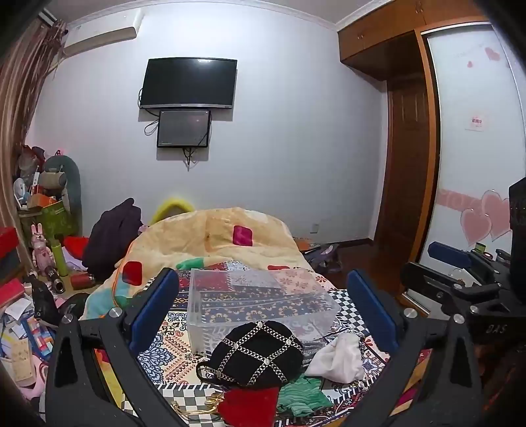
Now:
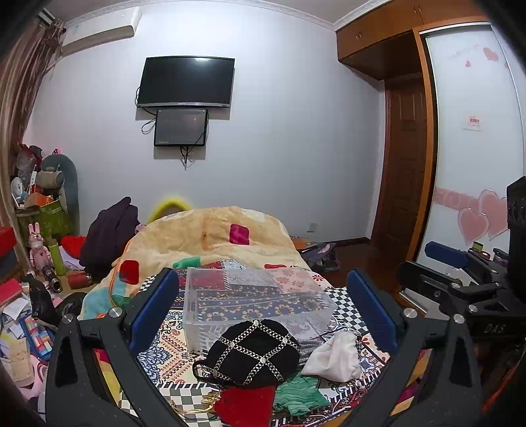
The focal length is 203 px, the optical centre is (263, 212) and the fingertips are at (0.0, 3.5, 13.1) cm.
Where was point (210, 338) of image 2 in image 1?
[214, 340]
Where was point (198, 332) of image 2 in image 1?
[202, 333]
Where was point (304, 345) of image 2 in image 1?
[308, 346]
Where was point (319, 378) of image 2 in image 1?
[322, 379]
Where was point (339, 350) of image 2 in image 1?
[343, 351]
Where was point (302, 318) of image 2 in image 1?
[306, 319]
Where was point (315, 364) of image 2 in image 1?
[319, 365]
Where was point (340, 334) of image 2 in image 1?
[343, 335]
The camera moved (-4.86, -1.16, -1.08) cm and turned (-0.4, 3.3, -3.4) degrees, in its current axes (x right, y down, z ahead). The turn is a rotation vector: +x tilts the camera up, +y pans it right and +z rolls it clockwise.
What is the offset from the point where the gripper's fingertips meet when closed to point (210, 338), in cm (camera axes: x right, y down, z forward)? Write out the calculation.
Match in image 1: (214, 340)
Lens distortion: too large to triangulate
Estimated depth ≈ 25.6 cm
Right of the camera ≈ -8.0 cm
Down from the camera ≈ 19.3 cm
From the fingertips = (right, down, depth) - fingertips = (-8.0, 19.3, 25.6) - (0.0, 3.5, 13.1) = (-8.0, 15.8, 12.5) cm
Is that point where the fingertips would close? no
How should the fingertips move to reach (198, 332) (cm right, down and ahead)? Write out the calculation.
Match in image 1: (202, 333)
Lens distortion: too large to triangulate
Estimated depth ≈ 24.5 cm
Right of the camera ≈ -9.4 cm
Down from the camera ≈ 17.5 cm
From the fingertips = (right, down, depth) - fingertips = (-9.4, 17.5, 24.5) - (0.0, 3.5, 13.1) = (-9.4, 14.0, 11.4) cm
Is that point where the fingertips would close? no
